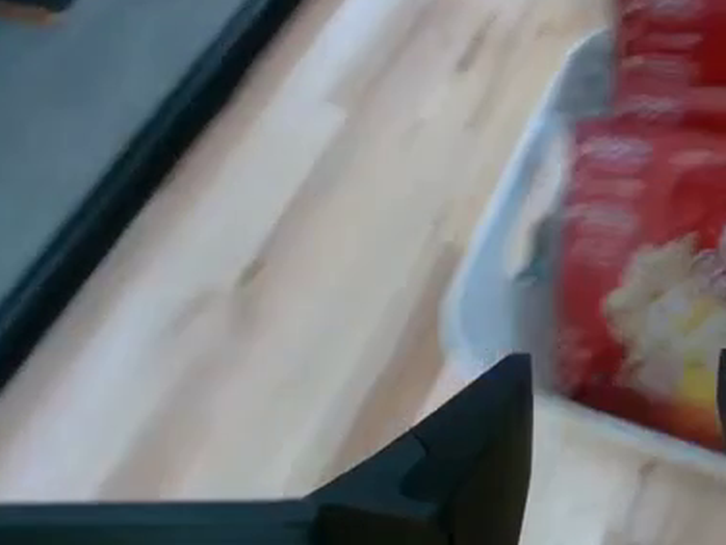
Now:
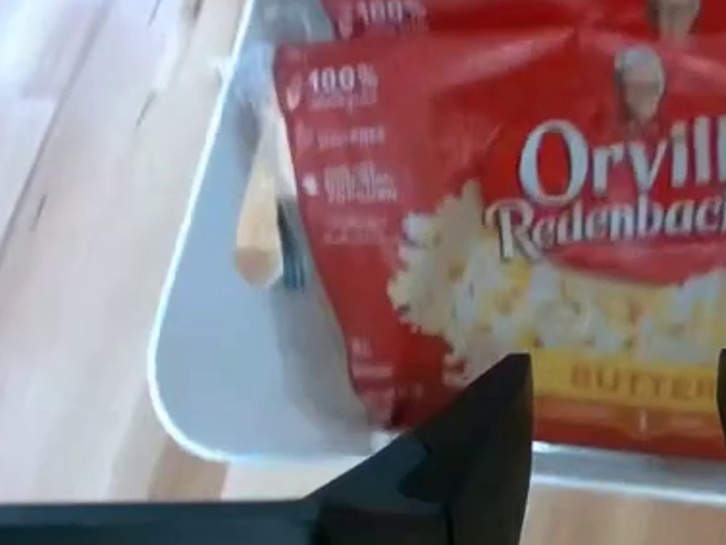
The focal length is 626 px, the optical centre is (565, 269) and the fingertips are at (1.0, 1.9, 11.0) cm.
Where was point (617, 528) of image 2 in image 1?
[718, 526]
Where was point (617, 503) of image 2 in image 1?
[724, 509]
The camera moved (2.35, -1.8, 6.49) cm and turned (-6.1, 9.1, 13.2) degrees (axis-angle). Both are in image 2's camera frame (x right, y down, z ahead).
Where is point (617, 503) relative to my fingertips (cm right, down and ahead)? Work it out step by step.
Match in image 1: (724, 509)
Lens distortion: small
Corrected for the turn = (724, 509) rotated by (6.1, -9.1, -13.2) degrees = (659, 401)
Disparity in y = 401 - 503 = -102 px
Pixels from centre = 401 - 269 = 132 px
Depth = (focal length * move down - pixels from centre * move ahead) / disparity = (626 * (-1.8) - 132 * 6.49) / (-102) = (-1126.8 - 856.68) / (-102) = -1983.48 / (-102) = 19.4 cm
Right of the camera = (x - centre x) * depth / focal length = (617 - 565) * 19.4 / 626 = 1.6 cm
Down from the camera = (y - centre y) * depth / focal length = (503 - 269) * 19.4 / 626 = 7.3 cm
From the fingertips = (right, down, depth) - fingertips = (1.6, 7.3, 19.4) - (1.0, 1.9, 11.0) = (0.6, 5.4, 8.4) cm
Is that point where the fingertips would close? no
